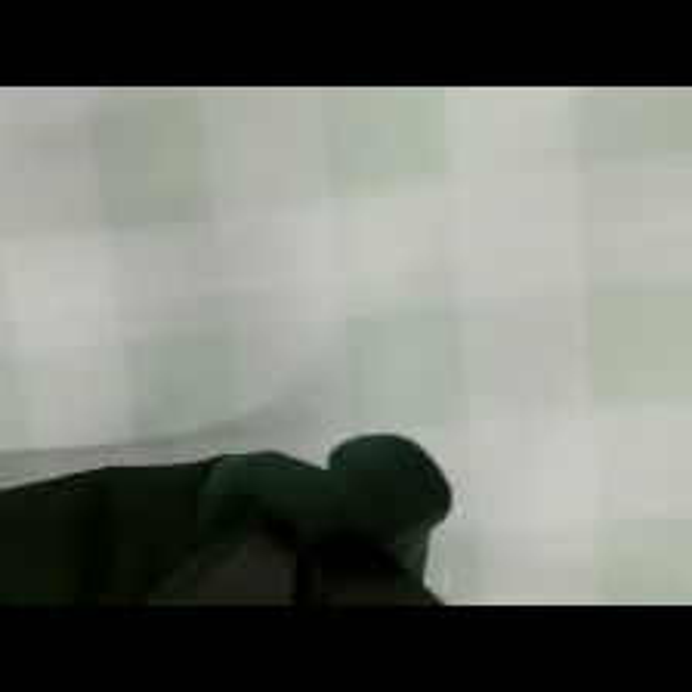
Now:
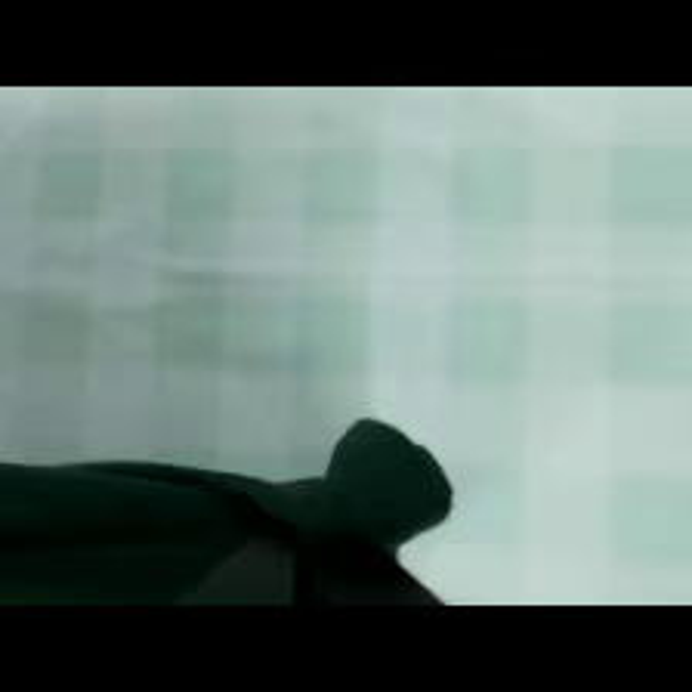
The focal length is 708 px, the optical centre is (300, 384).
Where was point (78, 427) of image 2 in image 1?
out of view
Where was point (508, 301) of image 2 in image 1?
[449, 302]
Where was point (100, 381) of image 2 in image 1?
out of view
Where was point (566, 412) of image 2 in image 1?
[549, 451]
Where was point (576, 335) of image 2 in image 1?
[551, 340]
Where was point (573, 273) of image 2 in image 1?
[537, 249]
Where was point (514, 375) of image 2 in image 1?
[470, 408]
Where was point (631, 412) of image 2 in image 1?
[639, 440]
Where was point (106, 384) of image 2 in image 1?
out of view
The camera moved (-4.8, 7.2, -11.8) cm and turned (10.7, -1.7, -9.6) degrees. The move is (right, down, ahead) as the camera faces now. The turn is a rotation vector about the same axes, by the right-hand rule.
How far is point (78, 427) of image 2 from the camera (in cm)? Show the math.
In image 1: out of view, so can't triangulate
Depth ≈ 39.6 cm
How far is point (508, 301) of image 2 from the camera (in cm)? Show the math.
In image 1: (449, 302)
Lens distortion: small
Corrected for the turn = (449, 302) rotated by (-10.7, 1.7, 9.6) degrees = (471, 462)
Parallax in y = 462 - 301 = 161 px
Pixels from centre = 462 - 384 = 78 px
Depth = (focal length · move down - pixels from centre · move ahead) / parallax = (708 · 7.2 - 78 · (-11.8)) / 161 = (5097.6 - (-920.4)) / 161 = 6018 / 161 = 37.4 cm
